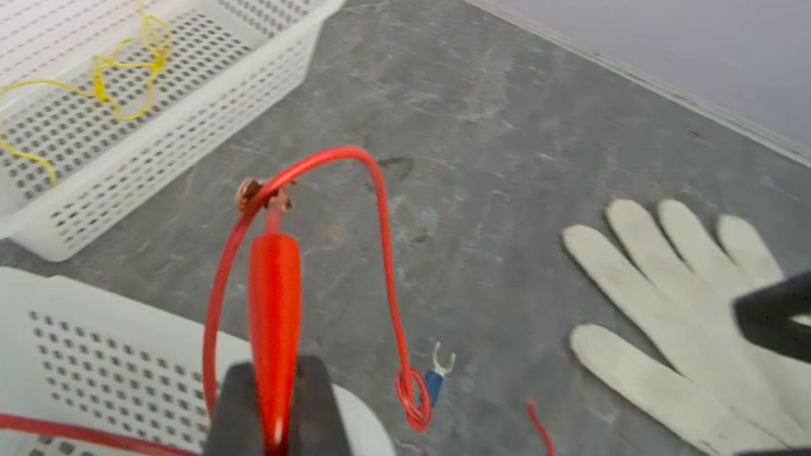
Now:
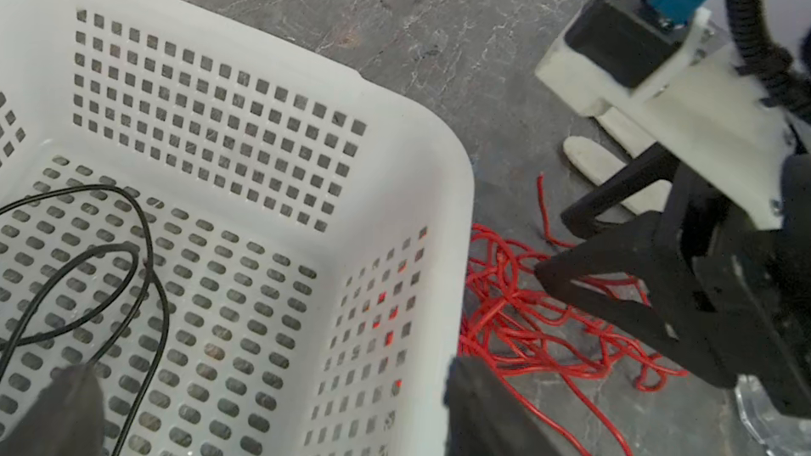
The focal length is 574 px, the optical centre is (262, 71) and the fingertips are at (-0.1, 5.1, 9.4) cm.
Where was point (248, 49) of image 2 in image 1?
[178, 343]
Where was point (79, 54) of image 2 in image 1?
[41, 346]
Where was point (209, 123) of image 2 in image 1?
[164, 404]
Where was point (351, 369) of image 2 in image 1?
out of view
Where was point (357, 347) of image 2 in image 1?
out of view
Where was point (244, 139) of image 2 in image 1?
[197, 419]
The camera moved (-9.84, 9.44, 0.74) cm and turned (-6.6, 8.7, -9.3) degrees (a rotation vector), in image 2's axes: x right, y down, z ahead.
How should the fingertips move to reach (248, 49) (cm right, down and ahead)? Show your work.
Same point in image 1: (178, 343)
Lens distortion: small, but non-square pixels can throw off triangulation
Depth by eye ≈ 28.5 cm
Right of the camera = (x - centre x) · depth / focal length = (248 - 262) · 28.5 / 574 = -0.7 cm
Down from the camera = (y - centre y) · depth / focal length = (49 - 71) · 28.5 / 574 = -1.1 cm
From the fingertips = (right, down, depth) - fingertips = (-0.7, -1.1, 28.5) - (-0.1, 5.1, 9.4) = (-0.6, -6.2, 19.1) cm
Is that point where the fingertips would close? no
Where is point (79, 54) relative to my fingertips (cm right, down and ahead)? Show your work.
Same point in image 1: (41, 346)
Lens distortion: small, but non-square pixels can throw off triangulation
Depth by eye ≈ 32.0 cm
Right of the camera = (x - centre x) · depth / focal length = (79 - 262) · 32.0 / 574 = -10.2 cm
Down from the camera = (y - centre y) · depth / focal length = (54 - 71) · 32.0 / 574 = -0.9 cm
From the fingertips = (right, down, depth) - fingertips = (-10.2, -0.9, 32.0) - (-0.1, 5.1, 9.4) = (-10.1, -6.0, 22.6) cm
Is that point where the fingertips would close? no
